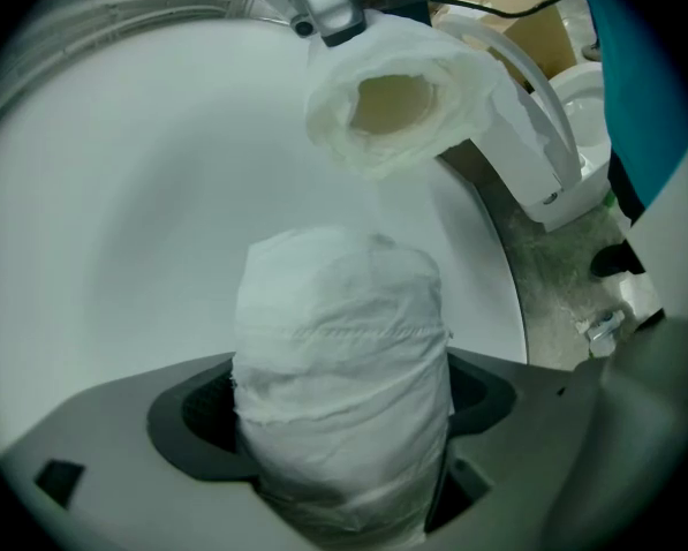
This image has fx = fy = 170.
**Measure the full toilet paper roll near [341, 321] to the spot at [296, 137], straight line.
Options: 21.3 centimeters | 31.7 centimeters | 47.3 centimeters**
31.7 centimeters

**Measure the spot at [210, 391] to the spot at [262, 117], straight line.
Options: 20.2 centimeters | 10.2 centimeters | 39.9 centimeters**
39.9 centimeters

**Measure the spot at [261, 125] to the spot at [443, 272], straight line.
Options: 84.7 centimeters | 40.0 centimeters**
40.0 centimeters

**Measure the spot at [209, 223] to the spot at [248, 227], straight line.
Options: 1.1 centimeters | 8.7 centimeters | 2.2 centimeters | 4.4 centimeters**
4.4 centimeters

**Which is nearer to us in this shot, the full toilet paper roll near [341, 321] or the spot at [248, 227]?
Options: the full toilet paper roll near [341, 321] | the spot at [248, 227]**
the full toilet paper roll near [341, 321]

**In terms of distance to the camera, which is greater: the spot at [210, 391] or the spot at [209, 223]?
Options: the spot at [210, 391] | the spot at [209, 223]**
the spot at [209, 223]

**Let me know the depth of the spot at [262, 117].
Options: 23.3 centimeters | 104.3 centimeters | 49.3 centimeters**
23.3 centimeters

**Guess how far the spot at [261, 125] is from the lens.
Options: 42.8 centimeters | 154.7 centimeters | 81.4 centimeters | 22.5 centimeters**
22.5 centimeters

